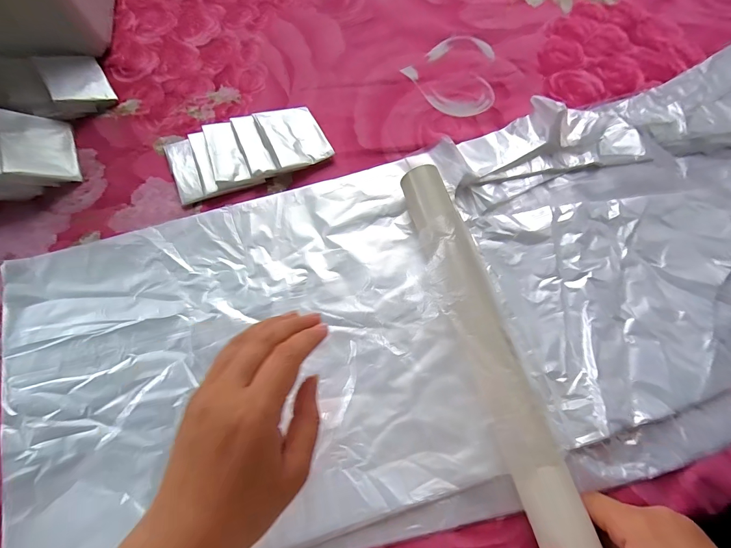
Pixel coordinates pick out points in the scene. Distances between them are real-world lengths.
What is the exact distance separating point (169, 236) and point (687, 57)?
627 millimetres

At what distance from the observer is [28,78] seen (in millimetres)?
395

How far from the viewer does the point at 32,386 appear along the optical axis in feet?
1.02

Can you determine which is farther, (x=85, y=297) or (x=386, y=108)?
(x=386, y=108)

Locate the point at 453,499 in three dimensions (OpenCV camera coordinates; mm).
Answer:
(68, 174, 279)

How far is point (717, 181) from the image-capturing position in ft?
1.17

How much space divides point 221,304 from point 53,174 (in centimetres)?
23.6

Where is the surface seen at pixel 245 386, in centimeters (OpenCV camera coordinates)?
(-6.1, 5.7, 18.4)

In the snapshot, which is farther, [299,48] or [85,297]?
[299,48]

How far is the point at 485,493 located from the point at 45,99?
1.930ft

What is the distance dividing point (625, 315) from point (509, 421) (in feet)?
0.50

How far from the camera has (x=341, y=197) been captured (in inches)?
14.83

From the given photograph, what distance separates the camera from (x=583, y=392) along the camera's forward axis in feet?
0.98

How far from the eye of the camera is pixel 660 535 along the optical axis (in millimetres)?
217

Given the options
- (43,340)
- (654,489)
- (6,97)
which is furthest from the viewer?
(6,97)

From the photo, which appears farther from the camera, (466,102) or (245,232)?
(466,102)

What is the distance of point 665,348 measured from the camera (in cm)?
30.4

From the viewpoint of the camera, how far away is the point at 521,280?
33.6cm

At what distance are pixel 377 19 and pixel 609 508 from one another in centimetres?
56.8

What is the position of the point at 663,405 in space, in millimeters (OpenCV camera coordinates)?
(239, 106, 290)

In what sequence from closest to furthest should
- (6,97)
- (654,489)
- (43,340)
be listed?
(654,489) → (43,340) → (6,97)

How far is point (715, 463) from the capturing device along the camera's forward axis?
28.0 centimetres

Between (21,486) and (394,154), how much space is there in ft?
1.46
